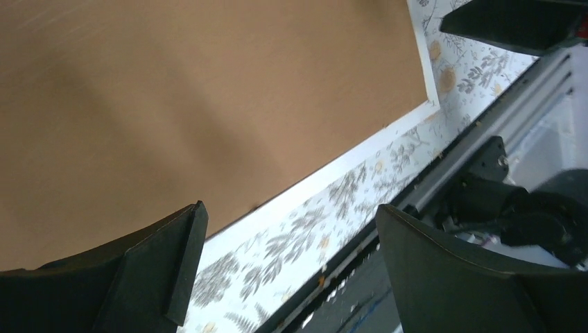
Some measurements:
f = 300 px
Ignoring sideways offset, the brown backing board at (180, 102) is ahead of the fingertips along the gripper's axis by 8.5 cm.
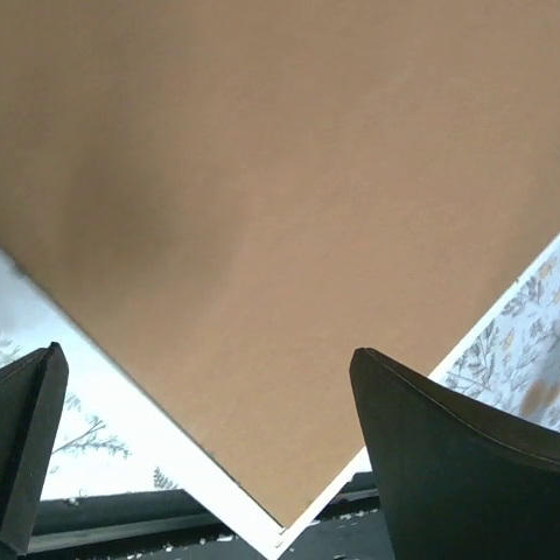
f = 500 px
Ignoring sideways offset, the brown backing board at (274, 177) is ahead of the fingertips along the gripper's axis by 7.9 cm.
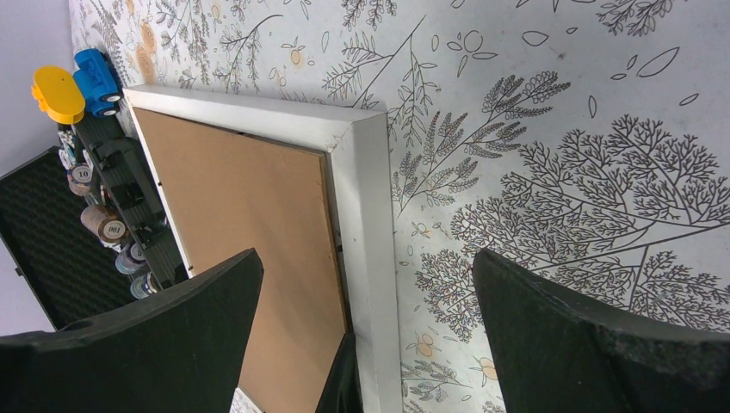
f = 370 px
Ignoring sideways offset, the brown backing board at (244, 188) is ahead of the fingertips along the gripper's axis by 10.3 cm.
